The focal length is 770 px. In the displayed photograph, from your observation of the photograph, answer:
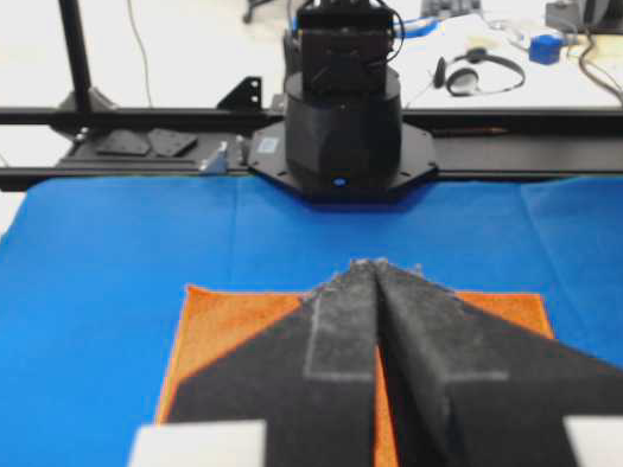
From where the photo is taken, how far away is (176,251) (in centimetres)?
70.1

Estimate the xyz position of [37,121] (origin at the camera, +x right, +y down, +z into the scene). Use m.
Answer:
(-0.335, -0.137, 0.954)

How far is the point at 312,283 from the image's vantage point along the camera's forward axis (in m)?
0.652

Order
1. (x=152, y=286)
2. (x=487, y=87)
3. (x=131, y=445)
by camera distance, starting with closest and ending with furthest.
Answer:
1. (x=131, y=445)
2. (x=152, y=286)
3. (x=487, y=87)

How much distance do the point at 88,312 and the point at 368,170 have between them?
0.990 feet

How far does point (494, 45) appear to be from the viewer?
1259mm

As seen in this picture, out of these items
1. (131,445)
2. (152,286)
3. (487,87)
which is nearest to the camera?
(131,445)

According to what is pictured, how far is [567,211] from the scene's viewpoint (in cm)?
75.4

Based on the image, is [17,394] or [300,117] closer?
[17,394]

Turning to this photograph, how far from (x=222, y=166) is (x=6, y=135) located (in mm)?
327

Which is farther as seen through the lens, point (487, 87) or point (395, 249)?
point (487, 87)

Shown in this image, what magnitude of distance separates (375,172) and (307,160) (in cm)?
6.9

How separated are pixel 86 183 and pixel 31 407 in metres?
0.332

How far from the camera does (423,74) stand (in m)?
1.141

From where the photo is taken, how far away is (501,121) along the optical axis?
2.989ft

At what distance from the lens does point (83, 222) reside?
0.747 meters

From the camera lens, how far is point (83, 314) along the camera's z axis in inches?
24.55

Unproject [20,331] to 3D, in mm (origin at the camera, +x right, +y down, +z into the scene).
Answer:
(-228, 77, 606)

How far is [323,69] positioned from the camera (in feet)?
2.318

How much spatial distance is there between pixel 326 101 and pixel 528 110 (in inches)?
12.06

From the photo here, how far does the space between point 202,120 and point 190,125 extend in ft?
0.053

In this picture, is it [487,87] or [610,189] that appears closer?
[610,189]

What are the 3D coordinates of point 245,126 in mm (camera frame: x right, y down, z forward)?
(-79, -128, 926)
